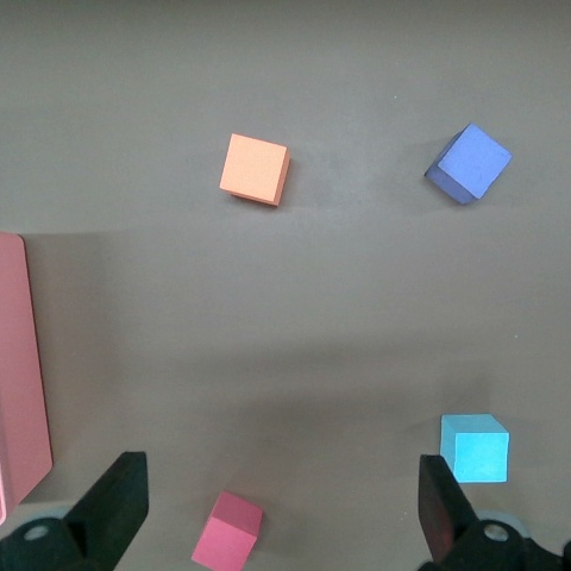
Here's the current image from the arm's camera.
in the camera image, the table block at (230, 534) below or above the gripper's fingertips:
Below
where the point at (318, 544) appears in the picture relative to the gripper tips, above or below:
Below
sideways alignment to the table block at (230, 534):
Left: 8.7 centimeters
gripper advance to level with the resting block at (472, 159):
34.1 centimeters
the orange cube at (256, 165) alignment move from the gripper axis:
Left: 5.1 centimeters / up: 16.5 centimeters
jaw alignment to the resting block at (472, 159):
Right: 17.8 centimeters / up: 17.2 centimeters
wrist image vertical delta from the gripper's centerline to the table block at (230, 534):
Down: 24.9 centimeters
